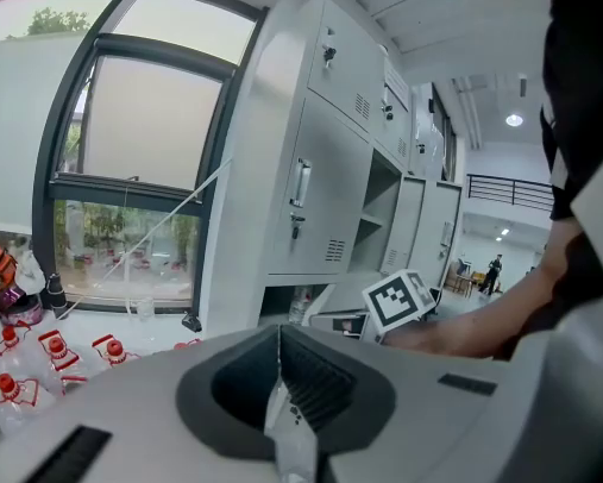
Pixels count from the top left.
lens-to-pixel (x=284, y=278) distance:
42.9 centimetres
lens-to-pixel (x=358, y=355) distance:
7.6 centimetres
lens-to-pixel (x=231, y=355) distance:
6.9 centimetres
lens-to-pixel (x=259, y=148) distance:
41.5 centimetres
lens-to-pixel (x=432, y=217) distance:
64.7 centimetres
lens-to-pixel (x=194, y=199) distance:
83.9 centimetres
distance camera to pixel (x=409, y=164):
71.4 centimetres
